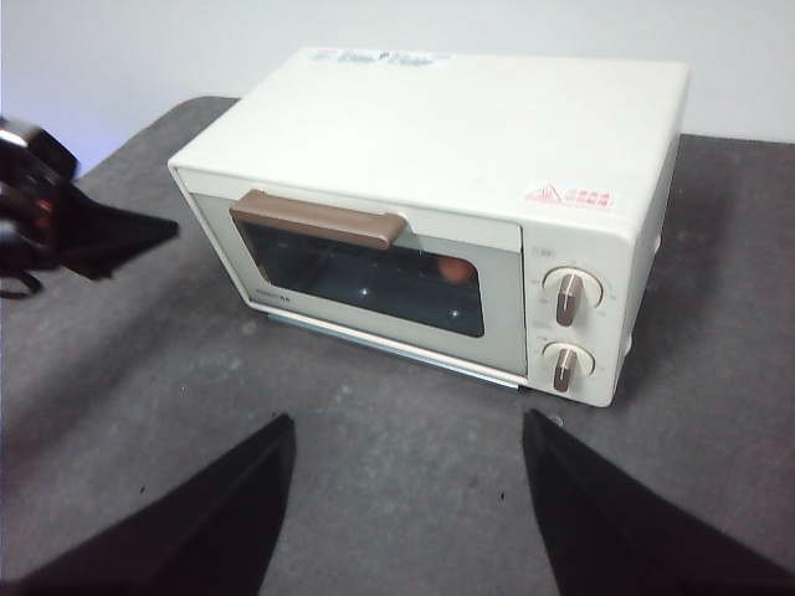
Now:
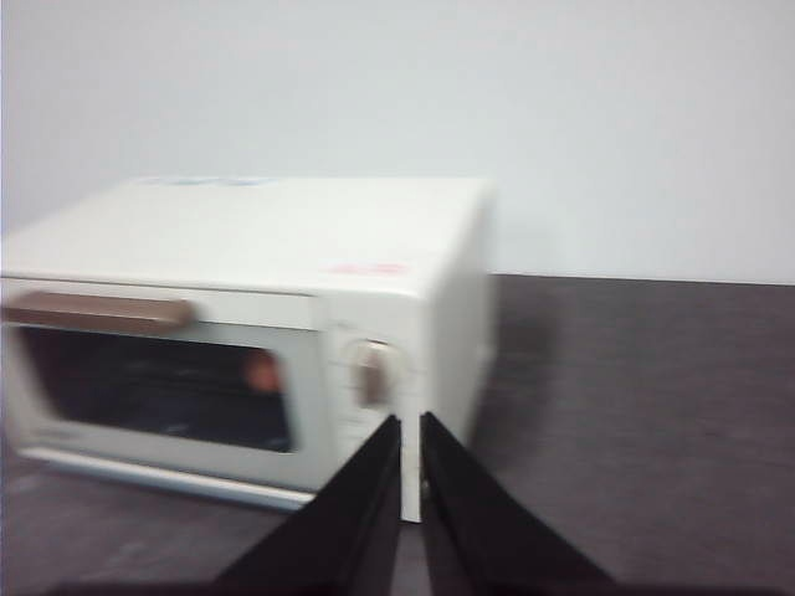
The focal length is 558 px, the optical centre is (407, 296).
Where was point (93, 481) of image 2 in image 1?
[304, 331]
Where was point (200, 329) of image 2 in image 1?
[405, 238]
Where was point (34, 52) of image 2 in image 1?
out of view
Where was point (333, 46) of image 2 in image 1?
out of view
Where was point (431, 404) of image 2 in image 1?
[620, 322]
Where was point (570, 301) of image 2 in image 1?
[750, 171]
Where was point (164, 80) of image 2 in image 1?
out of view
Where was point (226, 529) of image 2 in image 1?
[417, 384]
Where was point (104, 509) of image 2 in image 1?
[318, 357]
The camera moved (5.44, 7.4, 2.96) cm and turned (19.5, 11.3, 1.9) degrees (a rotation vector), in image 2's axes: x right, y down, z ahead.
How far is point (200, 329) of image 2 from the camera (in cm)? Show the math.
Same point in image 1: (405, 238)
Lens distortion: small
Corrected for the turn = (405, 238) rotated by (-19.5, -11.3, -1.9) degrees = (292, 434)
Parallax in y = 434 - 329 = 105 px
Pixels from centre = 434 - 296 = 138 px
Depth = (focal length * move down - pixels from centre * move ahead) / parallax = (558 * 7.4 - 138 * 2.96) / 105 = (4129.2 - 408.48) / 105 = 3720.72 / 105 = 35.4 cm
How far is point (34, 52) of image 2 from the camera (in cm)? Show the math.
Same point in image 1: out of view, so can't triangulate
Estimated depth ≈ 78.0 cm
